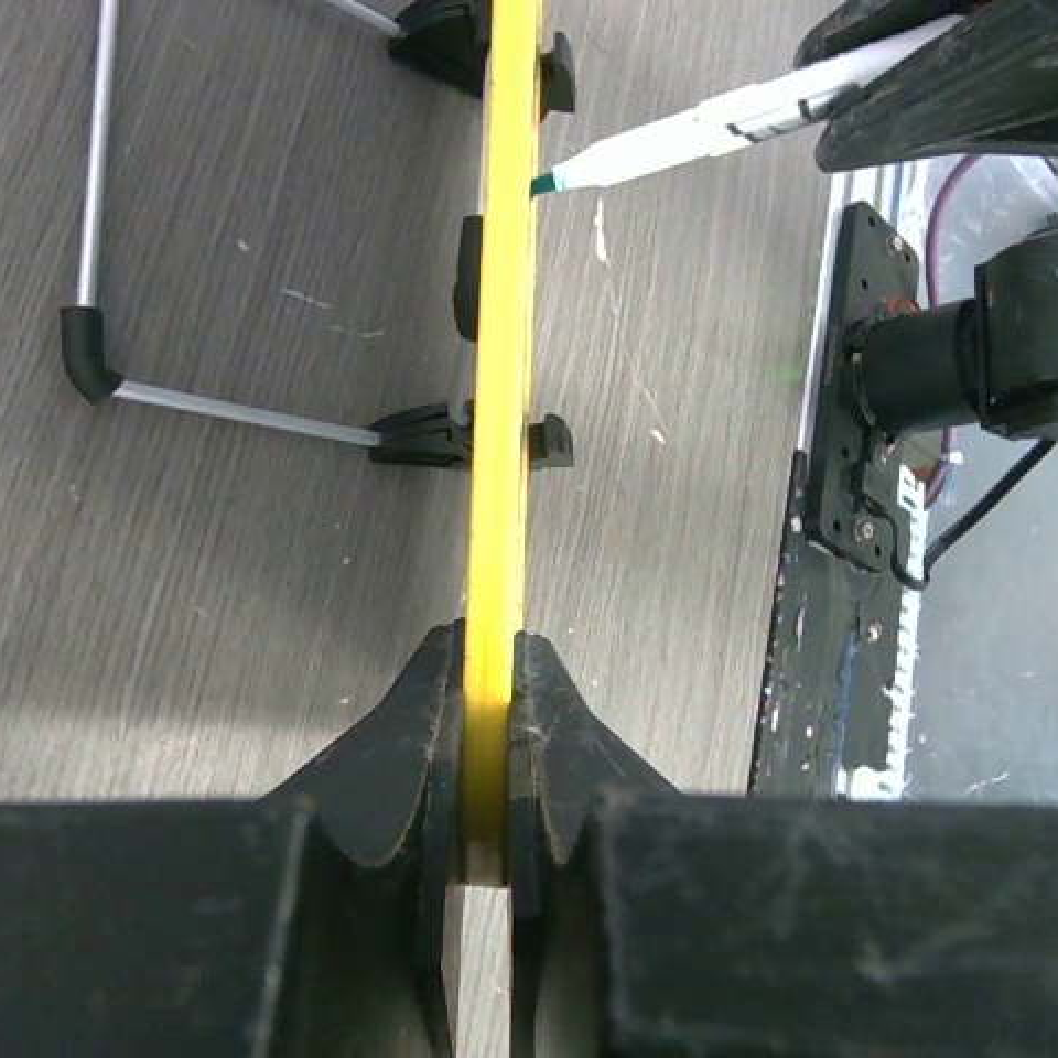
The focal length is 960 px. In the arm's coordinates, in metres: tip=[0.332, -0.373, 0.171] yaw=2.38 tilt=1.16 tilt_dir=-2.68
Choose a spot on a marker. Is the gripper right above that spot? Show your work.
Marker: at (774, 109)
Where the gripper would land: (156, 668)
Offset right in the picture ≈ 0.042 m
Offset up in the picture ≈ 0.095 m
Picture right, in the arm's axes = (cos(yaw), sin(yaw)) = (cos(2.38), sin(2.38)) = (-0.724, 0.690)
Picture up, in the arm's axes = (-sin(yaw), cos(yaw)) = (-0.690, -0.724)
Move = offset right × picture right + offset up × picture up = 0.042 × (-0.724, 0.690) + 0.095 × (-0.690, -0.724) = (-0.096, -0.040) m
Goal = tip + move = (0.332, -0.373) + (-0.096, -0.040) = (0.236, -0.413) m
Length of the move = √((-0.096)² + (-0.040)²) = 0.104 m
Lined up (within 0.02 m)? 0.104 ≥ 0.02, so no
